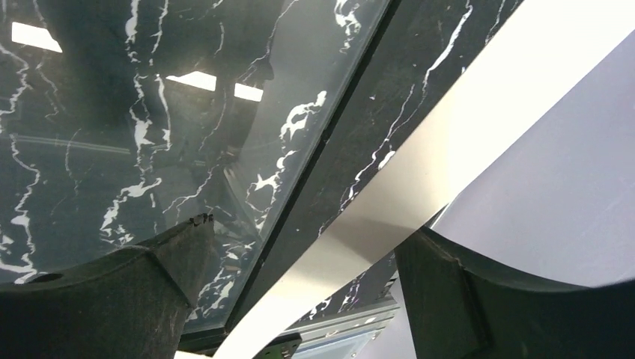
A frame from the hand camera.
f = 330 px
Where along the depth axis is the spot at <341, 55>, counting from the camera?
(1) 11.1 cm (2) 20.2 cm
(2)

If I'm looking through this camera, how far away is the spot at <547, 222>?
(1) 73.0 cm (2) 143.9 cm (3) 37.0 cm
(3)

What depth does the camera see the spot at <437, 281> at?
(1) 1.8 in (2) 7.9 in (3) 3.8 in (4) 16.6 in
(3)

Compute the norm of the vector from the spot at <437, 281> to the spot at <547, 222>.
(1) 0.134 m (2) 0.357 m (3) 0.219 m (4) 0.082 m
(2)

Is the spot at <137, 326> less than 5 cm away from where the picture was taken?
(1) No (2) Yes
(1)

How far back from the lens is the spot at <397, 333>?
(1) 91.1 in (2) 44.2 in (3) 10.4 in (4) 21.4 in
(4)

